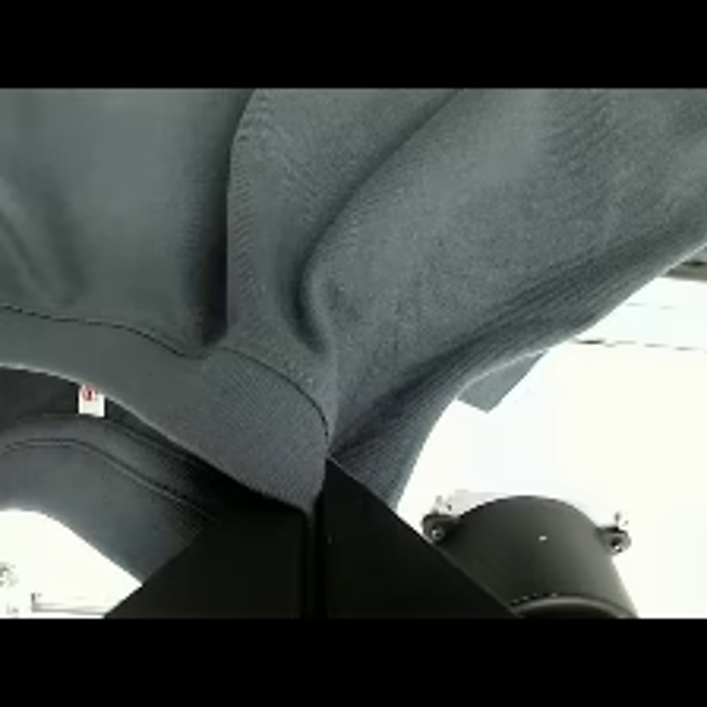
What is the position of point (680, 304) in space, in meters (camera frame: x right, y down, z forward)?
(0.181, -0.043, 0.353)

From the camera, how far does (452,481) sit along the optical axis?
0.402 metres

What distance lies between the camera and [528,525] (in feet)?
1.243

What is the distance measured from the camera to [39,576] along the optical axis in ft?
1.452

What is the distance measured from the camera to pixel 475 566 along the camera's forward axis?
36.3 centimetres

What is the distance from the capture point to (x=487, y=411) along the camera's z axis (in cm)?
38.3

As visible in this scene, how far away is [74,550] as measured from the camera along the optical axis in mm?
433

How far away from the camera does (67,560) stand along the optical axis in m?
0.436

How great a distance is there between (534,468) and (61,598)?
11.66 inches

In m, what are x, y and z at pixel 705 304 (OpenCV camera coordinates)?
(0.193, -0.043, 0.352)

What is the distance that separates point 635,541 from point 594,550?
59mm

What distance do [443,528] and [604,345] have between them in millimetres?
130

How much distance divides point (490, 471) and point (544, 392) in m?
0.054

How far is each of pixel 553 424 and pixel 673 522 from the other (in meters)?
0.101

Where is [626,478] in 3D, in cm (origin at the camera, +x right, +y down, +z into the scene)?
(17.7, 4.8, 40.2)

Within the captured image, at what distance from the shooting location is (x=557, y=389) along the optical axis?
377 millimetres

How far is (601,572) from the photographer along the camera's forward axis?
0.357 m

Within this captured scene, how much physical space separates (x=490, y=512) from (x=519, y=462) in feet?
0.104
